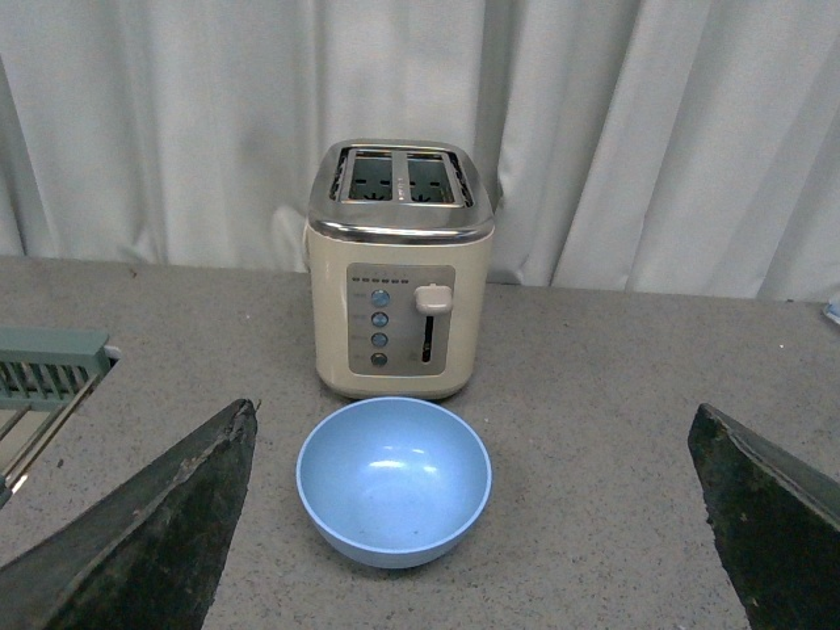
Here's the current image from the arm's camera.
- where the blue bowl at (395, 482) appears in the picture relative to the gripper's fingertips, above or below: Below.
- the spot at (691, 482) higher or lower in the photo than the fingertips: Lower.
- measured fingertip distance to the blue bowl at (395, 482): 33.7cm.
